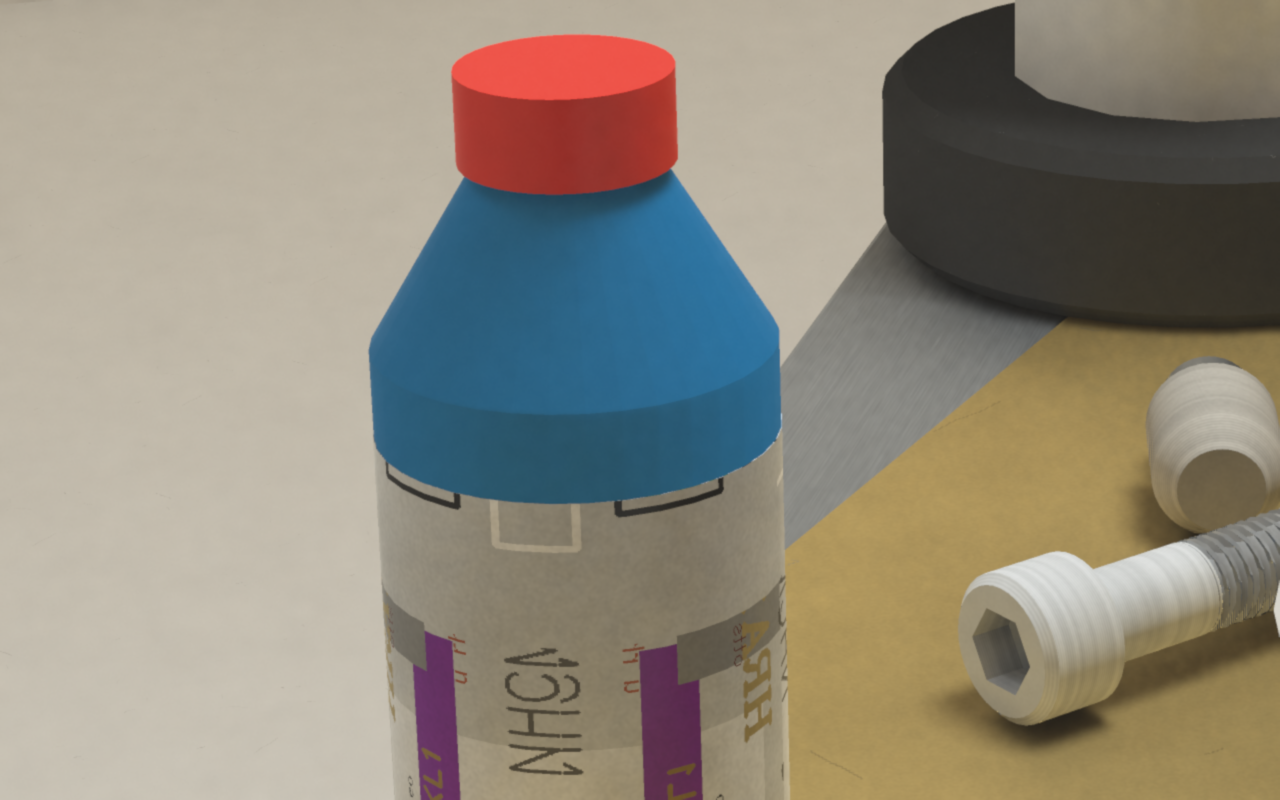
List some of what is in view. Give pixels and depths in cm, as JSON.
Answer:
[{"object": "plug", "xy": [1213, 445], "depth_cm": 71.3}]

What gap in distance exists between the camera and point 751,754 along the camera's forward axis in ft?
1.90

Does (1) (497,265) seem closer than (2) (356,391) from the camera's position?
Yes

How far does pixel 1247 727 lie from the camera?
2.153ft

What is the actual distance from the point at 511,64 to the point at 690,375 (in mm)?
49

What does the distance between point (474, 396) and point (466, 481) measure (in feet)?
0.04

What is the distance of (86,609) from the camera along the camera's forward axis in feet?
7.48

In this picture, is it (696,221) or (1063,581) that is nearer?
(696,221)

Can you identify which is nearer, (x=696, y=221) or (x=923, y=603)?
(x=696, y=221)

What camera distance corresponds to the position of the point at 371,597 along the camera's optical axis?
2.28 metres

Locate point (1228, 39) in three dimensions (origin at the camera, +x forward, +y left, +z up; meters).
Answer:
(0.825, -0.116, 0.071)

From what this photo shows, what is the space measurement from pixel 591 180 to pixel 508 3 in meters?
2.84

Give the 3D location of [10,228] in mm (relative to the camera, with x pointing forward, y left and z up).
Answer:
(2887, 434, 118)

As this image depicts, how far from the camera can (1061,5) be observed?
2.752 feet

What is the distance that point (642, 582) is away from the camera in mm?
558

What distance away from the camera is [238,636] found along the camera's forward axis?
88.24 inches

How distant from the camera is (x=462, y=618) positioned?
0.56 metres

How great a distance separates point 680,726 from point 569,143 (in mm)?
82
